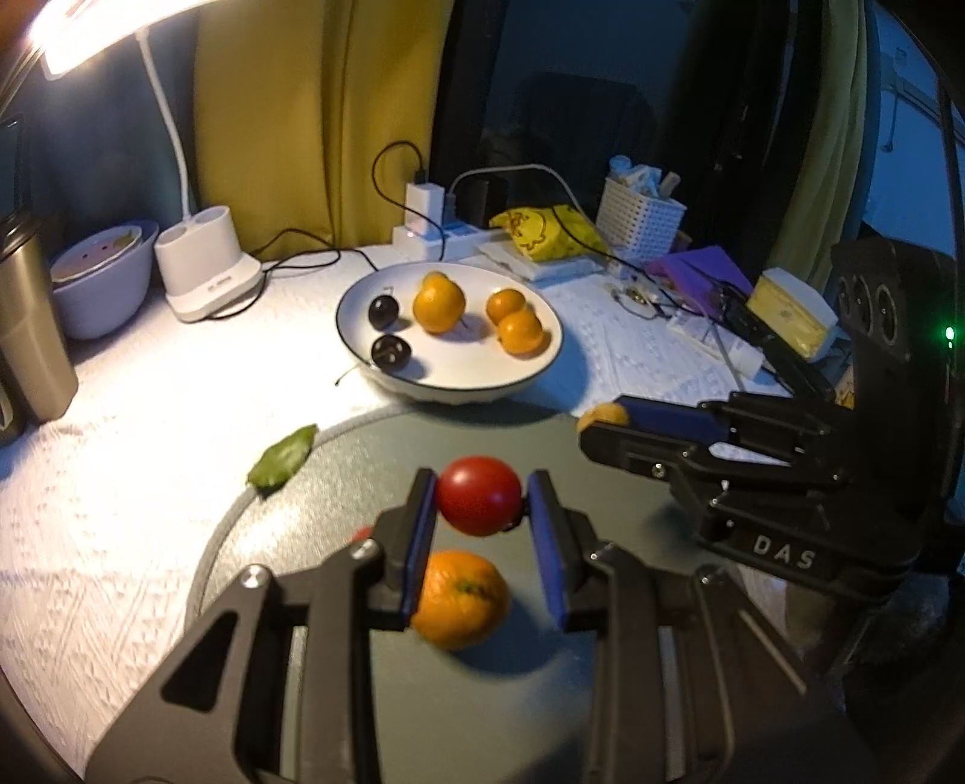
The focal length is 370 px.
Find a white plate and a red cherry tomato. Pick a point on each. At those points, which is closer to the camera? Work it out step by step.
White plate: at (453, 368), depth ≈ 27.0 cm
Red cherry tomato: at (477, 494), depth ≈ 10.5 cm
Compare the depths: 10.5 < 27.0
Answer: red cherry tomato
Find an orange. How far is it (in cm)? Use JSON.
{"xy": [467, 600], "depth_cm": 12.5}
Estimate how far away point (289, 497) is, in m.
0.176
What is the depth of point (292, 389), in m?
0.235
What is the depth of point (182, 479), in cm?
16.3
